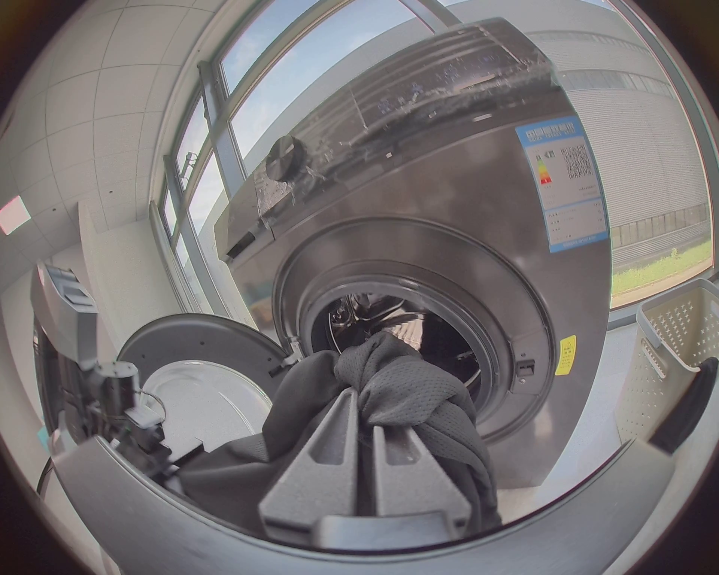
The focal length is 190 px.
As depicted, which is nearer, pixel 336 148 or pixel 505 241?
pixel 505 241

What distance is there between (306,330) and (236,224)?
22.5 centimetres

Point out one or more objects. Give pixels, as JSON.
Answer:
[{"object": "garment", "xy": [403, 389]}]

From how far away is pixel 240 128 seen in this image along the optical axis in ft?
3.458

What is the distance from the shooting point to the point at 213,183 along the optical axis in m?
1.407

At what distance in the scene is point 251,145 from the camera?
1.070 metres

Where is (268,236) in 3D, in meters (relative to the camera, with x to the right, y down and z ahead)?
(-0.138, -0.078, 0.273)

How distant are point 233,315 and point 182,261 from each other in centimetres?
162.1

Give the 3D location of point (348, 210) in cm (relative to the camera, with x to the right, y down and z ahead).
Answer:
(-1.3, -8.3, 20.0)

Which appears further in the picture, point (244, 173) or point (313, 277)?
point (244, 173)

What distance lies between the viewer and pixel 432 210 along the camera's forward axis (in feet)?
0.529

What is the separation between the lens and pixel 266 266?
307 mm

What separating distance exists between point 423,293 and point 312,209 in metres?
0.161

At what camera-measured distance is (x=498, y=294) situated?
0.167 m

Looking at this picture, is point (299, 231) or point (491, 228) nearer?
point (491, 228)

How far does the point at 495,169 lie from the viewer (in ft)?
0.401

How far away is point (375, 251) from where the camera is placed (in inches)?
8.42

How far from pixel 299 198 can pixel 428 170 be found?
0.494 feet
